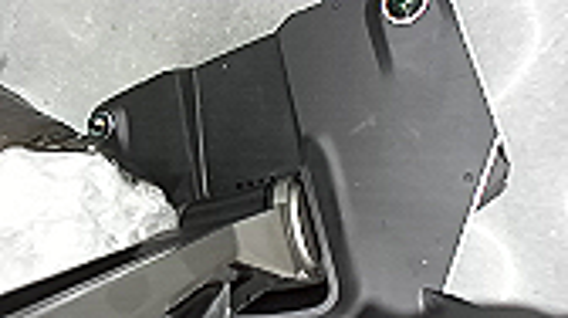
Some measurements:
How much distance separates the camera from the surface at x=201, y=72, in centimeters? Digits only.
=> 55.3
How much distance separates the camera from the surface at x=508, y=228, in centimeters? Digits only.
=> 57.8
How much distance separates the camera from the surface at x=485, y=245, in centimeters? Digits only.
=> 60.2
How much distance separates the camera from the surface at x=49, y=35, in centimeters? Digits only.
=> 99.1
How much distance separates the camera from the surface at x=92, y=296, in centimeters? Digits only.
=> 15.1
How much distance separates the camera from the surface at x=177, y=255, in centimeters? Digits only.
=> 19.7
